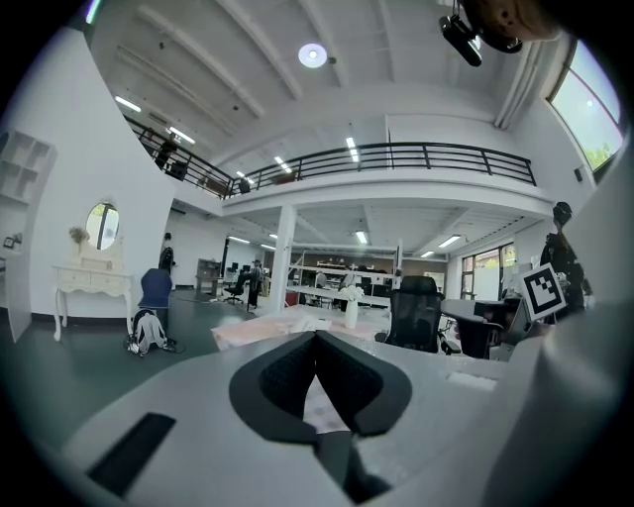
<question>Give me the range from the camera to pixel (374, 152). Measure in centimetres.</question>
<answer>Roughly 267.0 cm.</answer>
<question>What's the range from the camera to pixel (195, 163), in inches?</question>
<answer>Roughly 126.7 in.</answer>
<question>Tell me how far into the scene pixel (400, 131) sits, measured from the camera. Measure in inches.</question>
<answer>Roughly 95.5 in.</answer>
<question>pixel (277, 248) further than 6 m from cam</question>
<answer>Nope.</answer>
